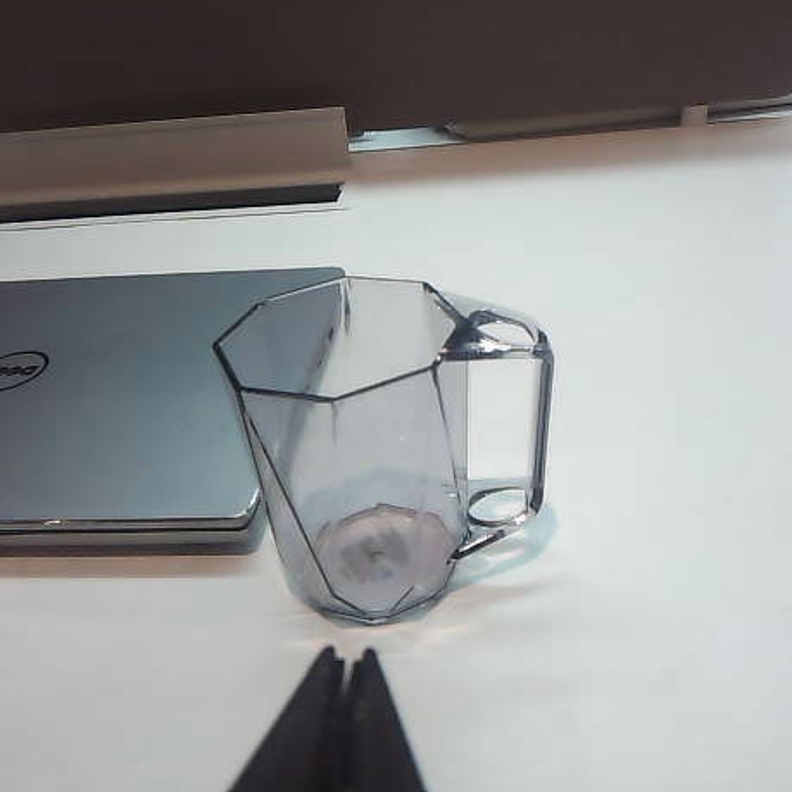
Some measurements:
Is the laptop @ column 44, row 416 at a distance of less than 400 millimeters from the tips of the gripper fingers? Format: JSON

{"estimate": true}

